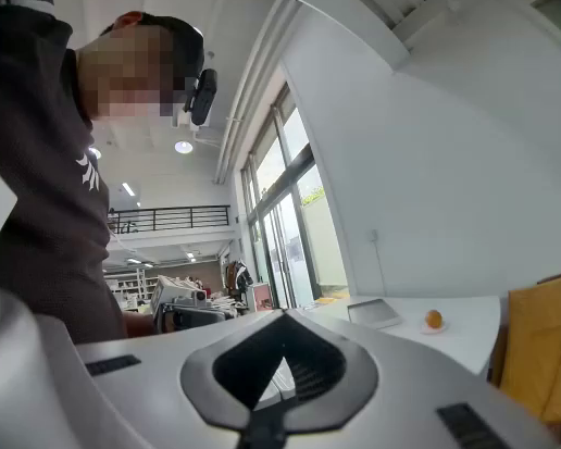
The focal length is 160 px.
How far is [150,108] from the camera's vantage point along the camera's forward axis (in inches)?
128.94

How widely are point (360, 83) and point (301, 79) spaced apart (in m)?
1.109

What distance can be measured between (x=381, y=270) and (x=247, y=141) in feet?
14.534

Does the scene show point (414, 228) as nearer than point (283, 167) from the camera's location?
Yes

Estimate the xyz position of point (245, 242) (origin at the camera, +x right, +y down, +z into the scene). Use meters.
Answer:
(-1.052, 0.549, 4.808)

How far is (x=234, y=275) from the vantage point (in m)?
4.181

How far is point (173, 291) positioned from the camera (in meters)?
0.260

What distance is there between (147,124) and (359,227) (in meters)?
6.193

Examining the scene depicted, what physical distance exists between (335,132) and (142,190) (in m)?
6.415

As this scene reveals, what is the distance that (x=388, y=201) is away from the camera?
106.7 cm

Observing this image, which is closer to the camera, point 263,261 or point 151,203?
point 263,261

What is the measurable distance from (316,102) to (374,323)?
2.131 m

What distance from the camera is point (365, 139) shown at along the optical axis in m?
1.173

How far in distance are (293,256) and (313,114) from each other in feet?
7.274

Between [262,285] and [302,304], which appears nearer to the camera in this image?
[302,304]

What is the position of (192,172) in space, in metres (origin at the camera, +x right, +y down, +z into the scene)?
(-3.303, -1.978, 5.666)

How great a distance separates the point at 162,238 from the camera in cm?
481.5

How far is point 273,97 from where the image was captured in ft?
10.022

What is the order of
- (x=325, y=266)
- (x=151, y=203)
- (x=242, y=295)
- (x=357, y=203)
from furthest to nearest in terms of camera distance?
1. (x=151, y=203)
2. (x=242, y=295)
3. (x=325, y=266)
4. (x=357, y=203)

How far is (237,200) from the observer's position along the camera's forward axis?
5115 millimetres

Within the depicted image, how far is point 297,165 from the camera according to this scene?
2.495 metres

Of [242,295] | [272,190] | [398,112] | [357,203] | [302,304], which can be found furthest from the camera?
[242,295]

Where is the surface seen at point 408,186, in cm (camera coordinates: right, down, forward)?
(85.2, -25.9, 92.2)
